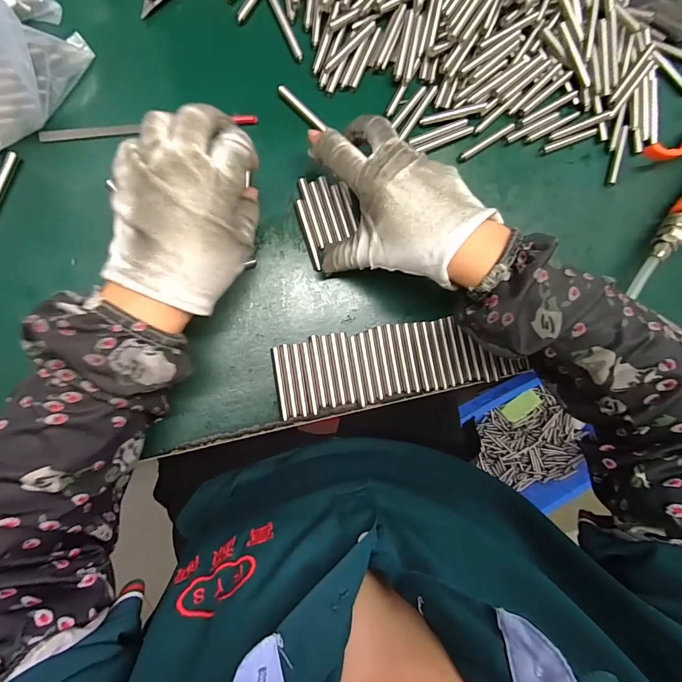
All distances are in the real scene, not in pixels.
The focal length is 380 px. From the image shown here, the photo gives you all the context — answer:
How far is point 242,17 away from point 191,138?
0.17 m

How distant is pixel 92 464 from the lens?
0.22 meters

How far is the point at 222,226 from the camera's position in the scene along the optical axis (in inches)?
8.58

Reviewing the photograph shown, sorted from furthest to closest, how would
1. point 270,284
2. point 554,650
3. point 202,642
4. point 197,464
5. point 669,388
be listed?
point 197,464 → point 270,284 → point 669,388 → point 202,642 → point 554,650

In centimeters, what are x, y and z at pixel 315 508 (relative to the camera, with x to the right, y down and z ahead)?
(-1.8, 11.9, 26.7)

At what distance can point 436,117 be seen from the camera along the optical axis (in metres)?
0.33

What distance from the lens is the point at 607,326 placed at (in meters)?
0.22

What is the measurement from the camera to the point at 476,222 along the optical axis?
23.0cm

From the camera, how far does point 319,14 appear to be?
0.31 metres

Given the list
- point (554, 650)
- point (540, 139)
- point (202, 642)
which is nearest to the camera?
point (554, 650)

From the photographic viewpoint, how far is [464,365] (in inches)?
12.70

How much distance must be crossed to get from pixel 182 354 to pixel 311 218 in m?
0.15

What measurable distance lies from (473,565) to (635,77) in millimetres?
437

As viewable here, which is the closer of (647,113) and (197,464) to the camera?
(647,113)

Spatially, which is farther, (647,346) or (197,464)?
(197,464)

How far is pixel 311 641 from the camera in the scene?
16.6 cm

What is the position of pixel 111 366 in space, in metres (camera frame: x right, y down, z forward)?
(-0.121, 0.013, 0.198)

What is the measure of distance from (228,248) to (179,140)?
0.06 metres

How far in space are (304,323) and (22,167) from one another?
0.787ft

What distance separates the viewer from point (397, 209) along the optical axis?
9.54 inches

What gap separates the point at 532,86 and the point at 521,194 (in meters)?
0.10

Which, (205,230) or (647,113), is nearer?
(205,230)

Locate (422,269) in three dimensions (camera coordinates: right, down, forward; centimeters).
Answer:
(5.3, -4.7, 24.7)
